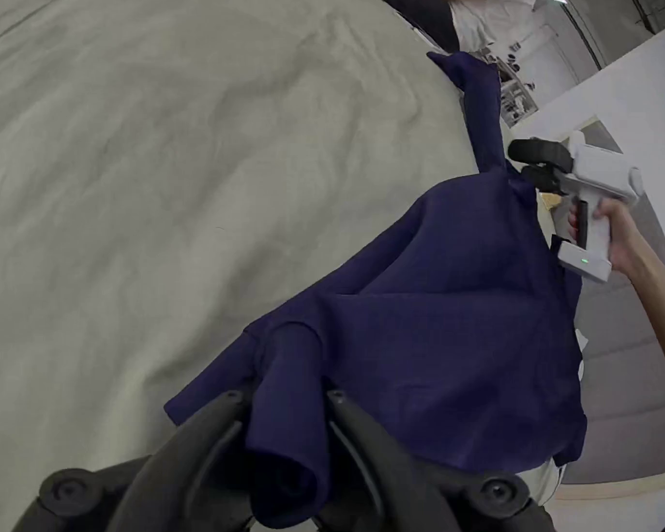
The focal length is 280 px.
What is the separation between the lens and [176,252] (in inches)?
3.74

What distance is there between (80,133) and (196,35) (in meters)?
0.11

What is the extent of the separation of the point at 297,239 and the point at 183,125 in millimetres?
80

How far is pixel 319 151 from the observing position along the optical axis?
0.15 m

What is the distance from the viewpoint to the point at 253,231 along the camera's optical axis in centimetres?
11.6

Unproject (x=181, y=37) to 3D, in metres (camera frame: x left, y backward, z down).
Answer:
(0.092, -0.122, -0.155)

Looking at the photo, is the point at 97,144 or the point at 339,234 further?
the point at 339,234

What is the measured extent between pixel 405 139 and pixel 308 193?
0.437ft

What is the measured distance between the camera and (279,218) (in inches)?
4.94

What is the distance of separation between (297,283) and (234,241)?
0.115 feet

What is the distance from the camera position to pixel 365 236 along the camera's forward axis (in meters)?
0.15

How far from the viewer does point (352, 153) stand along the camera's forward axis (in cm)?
17.0

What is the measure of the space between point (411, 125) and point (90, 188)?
0.843ft

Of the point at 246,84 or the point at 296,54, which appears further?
the point at 296,54

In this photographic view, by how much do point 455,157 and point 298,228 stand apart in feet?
0.78

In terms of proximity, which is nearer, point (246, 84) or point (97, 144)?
point (97, 144)

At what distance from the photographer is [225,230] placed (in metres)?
0.11

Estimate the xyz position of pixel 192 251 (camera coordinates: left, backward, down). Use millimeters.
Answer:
(55, -99, -6)

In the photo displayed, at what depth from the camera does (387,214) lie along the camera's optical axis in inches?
6.76

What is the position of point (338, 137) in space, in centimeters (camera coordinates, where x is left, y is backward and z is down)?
(-0.6, -16.7, -8.3)

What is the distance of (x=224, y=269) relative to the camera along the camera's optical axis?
0.10 meters

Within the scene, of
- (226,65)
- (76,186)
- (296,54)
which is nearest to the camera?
(76,186)

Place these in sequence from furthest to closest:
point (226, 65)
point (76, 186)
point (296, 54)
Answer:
1. point (296, 54)
2. point (226, 65)
3. point (76, 186)
